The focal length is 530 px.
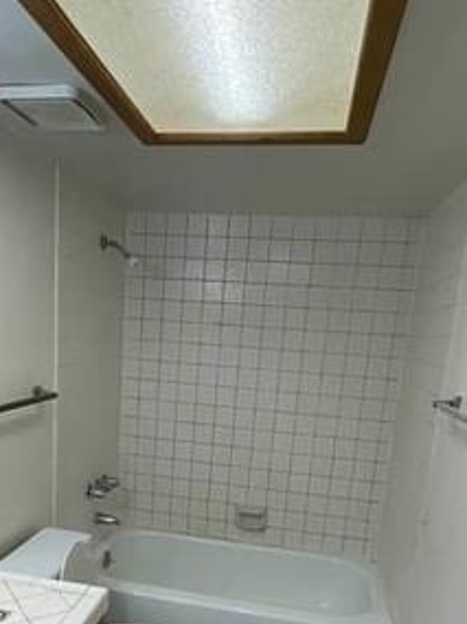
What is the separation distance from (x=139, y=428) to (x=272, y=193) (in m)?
1.44

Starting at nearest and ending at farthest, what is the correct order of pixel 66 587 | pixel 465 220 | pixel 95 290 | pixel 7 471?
pixel 66 587 < pixel 7 471 < pixel 465 220 < pixel 95 290

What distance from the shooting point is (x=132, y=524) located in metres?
2.98

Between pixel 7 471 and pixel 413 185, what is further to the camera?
pixel 413 185

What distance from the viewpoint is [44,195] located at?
83.5 inches

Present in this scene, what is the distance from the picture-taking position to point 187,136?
1877 millimetres

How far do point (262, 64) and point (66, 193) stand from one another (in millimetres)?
1084

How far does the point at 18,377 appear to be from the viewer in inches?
74.2

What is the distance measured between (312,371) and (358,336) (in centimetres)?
29

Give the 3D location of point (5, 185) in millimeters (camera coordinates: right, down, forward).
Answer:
(-759, -392, 1861)

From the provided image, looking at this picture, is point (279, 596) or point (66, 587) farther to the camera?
point (279, 596)

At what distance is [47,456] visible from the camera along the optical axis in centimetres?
210

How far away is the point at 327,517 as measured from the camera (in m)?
2.86

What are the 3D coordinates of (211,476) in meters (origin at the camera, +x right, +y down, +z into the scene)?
(-0.13, 0.96, 2.96)

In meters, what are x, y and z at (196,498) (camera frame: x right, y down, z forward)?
(-0.22, 1.10, 2.97)

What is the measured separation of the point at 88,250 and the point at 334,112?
126 centimetres

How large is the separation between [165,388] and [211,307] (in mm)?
520

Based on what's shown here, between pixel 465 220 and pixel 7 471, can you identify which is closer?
pixel 7 471

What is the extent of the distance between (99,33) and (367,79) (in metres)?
0.62

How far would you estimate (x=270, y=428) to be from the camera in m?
2.93

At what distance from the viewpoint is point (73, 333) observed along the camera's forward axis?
2357mm

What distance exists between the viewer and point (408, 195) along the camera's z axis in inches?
98.6

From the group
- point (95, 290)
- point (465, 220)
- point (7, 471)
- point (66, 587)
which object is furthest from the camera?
point (95, 290)
